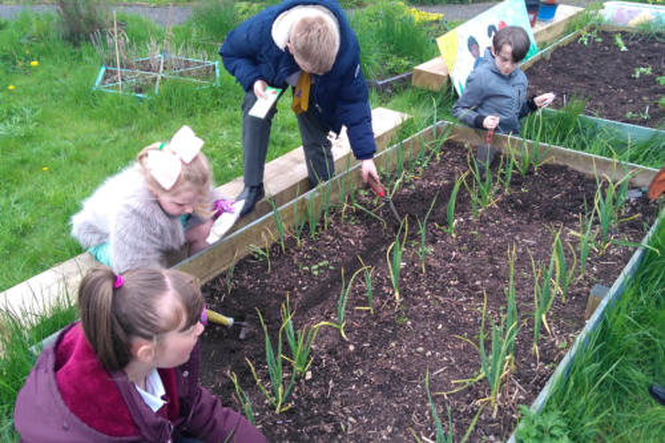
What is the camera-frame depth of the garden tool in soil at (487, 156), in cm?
337.3
